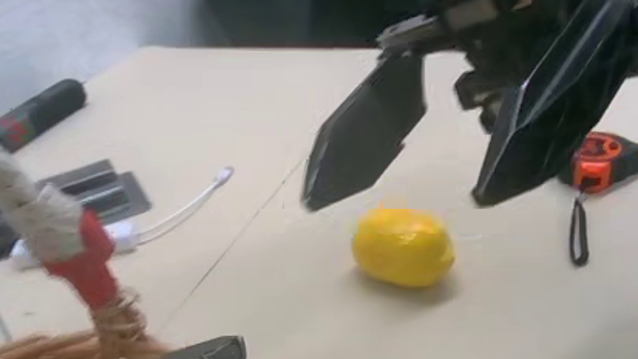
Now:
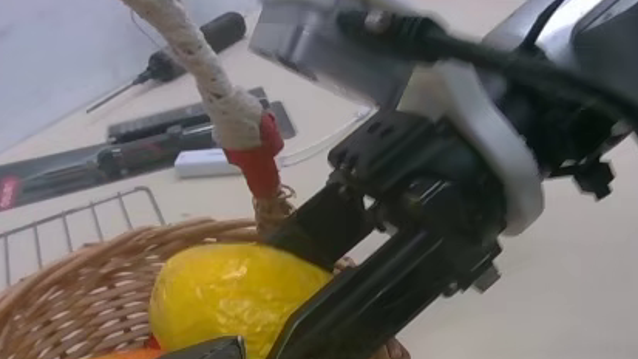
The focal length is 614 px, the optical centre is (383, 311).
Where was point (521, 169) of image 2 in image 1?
moved
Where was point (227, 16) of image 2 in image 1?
[63, 84]
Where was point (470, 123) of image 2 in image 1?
moved
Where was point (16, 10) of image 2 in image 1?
out of view
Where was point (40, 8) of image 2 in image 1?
out of view
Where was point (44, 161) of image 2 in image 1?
out of view
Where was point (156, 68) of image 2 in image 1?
out of view
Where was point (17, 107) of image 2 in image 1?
out of view
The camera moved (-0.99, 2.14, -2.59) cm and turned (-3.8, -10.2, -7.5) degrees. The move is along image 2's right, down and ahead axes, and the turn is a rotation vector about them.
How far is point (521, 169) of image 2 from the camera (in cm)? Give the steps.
In image 1: it moved, so can't triangulate
Estimated depth ≈ 17.4 cm
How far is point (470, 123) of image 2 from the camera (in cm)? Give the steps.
In image 1: it moved, so can't triangulate
Estimated depth ≈ 17.0 cm
